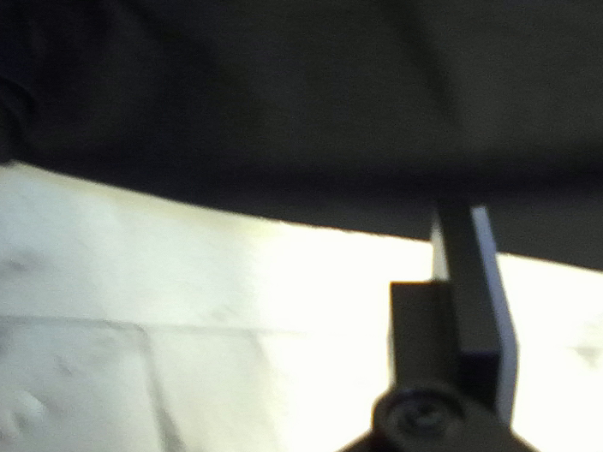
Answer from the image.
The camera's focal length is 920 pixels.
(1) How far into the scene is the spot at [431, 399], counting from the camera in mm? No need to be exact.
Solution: 104
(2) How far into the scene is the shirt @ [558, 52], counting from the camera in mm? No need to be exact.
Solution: 275
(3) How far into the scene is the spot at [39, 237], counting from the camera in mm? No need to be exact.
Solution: 378
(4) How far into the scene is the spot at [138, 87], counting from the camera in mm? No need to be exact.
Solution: 329
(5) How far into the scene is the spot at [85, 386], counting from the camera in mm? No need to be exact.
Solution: 396
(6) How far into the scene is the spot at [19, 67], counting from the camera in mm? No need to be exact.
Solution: 333
